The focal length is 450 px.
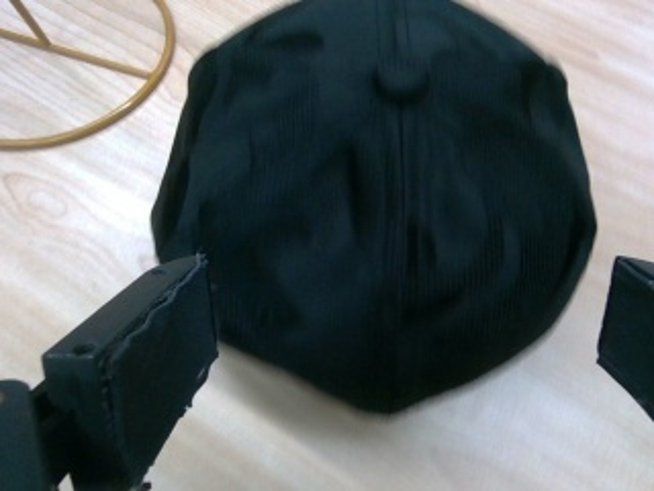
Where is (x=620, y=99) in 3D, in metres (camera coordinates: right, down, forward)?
(0.201, -0.101, 0.286)

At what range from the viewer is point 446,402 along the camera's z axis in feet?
0.71

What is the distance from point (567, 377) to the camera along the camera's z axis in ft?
0.72

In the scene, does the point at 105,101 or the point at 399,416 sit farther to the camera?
the point at 105,101

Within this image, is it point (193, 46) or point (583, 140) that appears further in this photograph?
point (193, 46)

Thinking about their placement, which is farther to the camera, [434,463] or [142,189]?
[142,189]

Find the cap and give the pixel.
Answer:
(385, 193)

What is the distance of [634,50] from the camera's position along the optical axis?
0.996ft

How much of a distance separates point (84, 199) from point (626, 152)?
33.3 centimetres

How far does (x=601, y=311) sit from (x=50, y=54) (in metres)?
0.38

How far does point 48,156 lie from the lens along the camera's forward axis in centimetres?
27.8

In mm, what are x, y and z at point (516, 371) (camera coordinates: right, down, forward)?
(98, 65, 221)

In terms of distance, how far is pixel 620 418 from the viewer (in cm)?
21.0

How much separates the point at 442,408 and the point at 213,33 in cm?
28.2

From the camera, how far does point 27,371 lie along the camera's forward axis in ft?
0.76

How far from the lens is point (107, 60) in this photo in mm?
304

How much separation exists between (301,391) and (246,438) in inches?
1.30

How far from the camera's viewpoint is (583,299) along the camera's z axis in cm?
23.4
